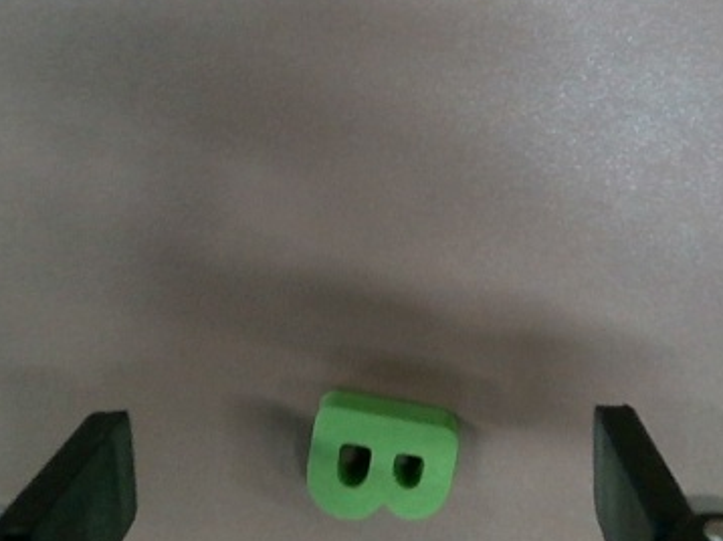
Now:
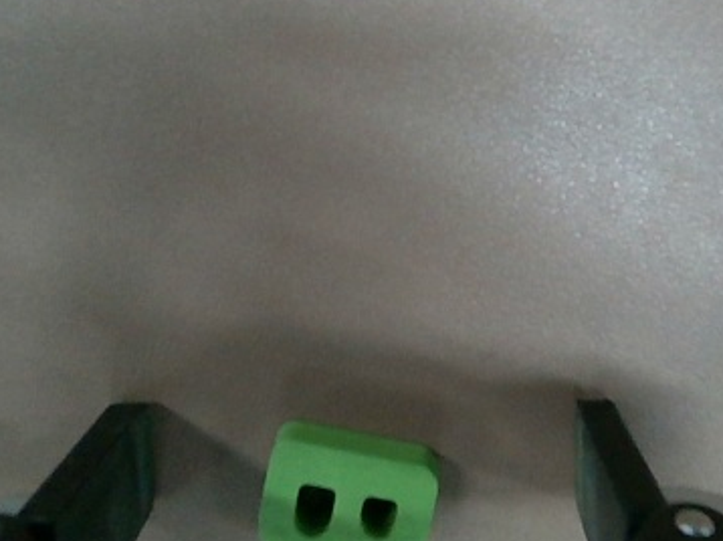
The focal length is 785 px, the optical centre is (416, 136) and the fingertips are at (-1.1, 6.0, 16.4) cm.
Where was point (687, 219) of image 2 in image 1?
[671, 211]
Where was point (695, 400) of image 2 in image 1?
[681, 367]
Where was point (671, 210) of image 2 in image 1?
[656, 204]
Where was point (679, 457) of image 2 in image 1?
[669, 419]
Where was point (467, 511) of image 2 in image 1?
[484, 462]
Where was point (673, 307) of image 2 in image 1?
[660, 288]
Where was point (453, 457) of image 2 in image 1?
[470, 417]
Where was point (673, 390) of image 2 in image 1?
[661, 359]
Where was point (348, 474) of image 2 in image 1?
[381, 435]
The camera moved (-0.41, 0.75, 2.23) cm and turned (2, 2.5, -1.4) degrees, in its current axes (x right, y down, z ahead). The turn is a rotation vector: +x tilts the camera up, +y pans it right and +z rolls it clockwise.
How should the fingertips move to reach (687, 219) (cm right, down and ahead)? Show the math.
In image 1: (671, 211)
Lens distortion: small
Without the rotation = (671, 211) rotated by (-2, -2.5, 1.4) degrees = (632, 243)
Parallax in x = 632 - 687 = -55 px
Pixels from centre = 632 - 416 = 216 px
Depth = (focal length · move right - pixels from centre · move ahead) / parallax = (785 · (-0.41) - 216 · 2.23) / (-55) = (-321.85 - 481.68) / (-55) = -803.53 / (-55) = 14.6 cm
Right of the camera = (x - centre x) · depth / focal length = (687 - 416) · 14.6 / 785 = 5.0 cm
Down from the camera = (y - centre y) · depth / focal length = (219 - 136) · 14.6 / 785 = 1.5 cm
Offset = (right, down, depth) - fingertips = (5.0, 1.5, 14.6) - (-1.1, 6.0, 16.4) = (6.1, -4.5, -1.8) cm
Would closing now pinch that exact spot? no
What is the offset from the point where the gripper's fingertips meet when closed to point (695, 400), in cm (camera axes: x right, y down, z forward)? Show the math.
In image 1: (681, 367)
Lens distortion: small
Without the rotation = (681, 367) rotated by (-2, -2.5, 1.4) degrees = (640, 400)
Parallax in x = 640 - 695 = -55 px
Pixels from centre = 640 - 416 = 224 px
Depth = (focal length · move right - pixels from centre · move ahead) / parallax = (785 · (-0.41) - 224 · 2.23) / (-55) = (-321.85 - 499.52) / (-55) = -821.37 / (-55) = 14.9 cm
Right of the camera = (x - centre x) · depth / focal length = (695 - 416) · 14.9 / 785 = 5.3 cm
Down from the camera = (y - centre y) · depth / focal length = (400 - 136) · 14.9 / 785 = 5.0 cm
Offset = (right, down, depth) - fingertips = (5.3, 5.0, 14.9) - (-1.1, 6.0, 16.4) = (6.4, -1.0, -1.5) cm
Would closing now pinch that exact spot? no
